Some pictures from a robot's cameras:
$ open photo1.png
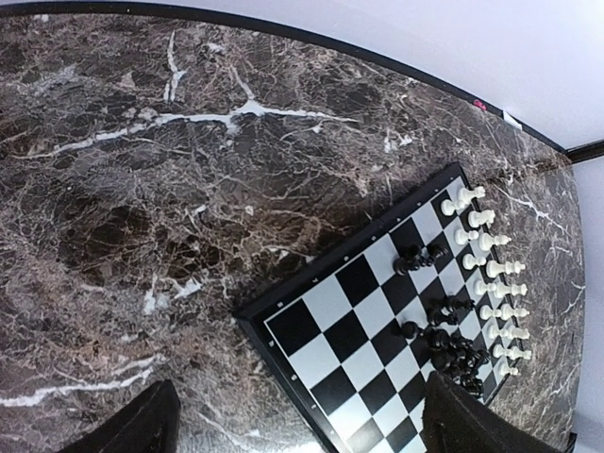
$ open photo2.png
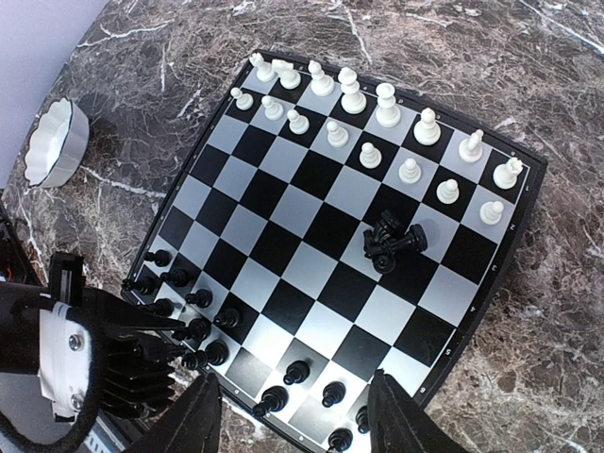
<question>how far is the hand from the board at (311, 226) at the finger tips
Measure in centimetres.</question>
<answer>Looks like 15.3 cm.</answer>
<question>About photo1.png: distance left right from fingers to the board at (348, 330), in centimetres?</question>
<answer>Maybe 3.9 cm to the right.</answer>
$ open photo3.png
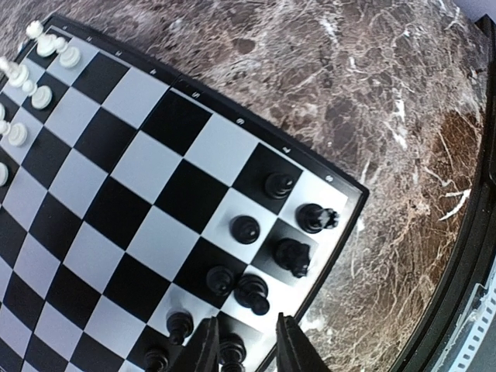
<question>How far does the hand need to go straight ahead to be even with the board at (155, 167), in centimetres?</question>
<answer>7.5 cm along the approach axis.</answer>
